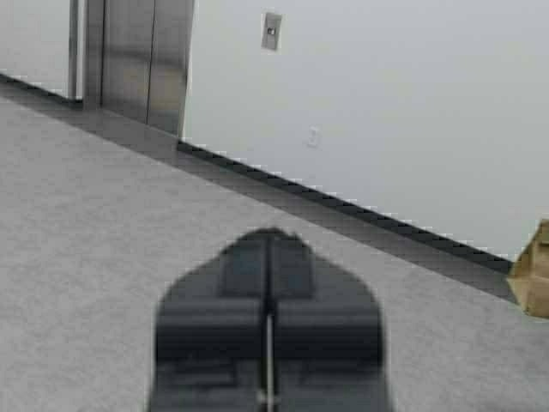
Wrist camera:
Tell me: the spot at (x=223, y=231) or the spot at (x=24, y=99), which is nearer the camera?
The spot at (x=223, y=231)
Can you tell how far the spot at (x=106, y=133) is from the camera?
3.93 m
Is the spot at (x=447, y=286) in excess of 4.6 m from the lens? Write 1 for yes and 0 for no.
0
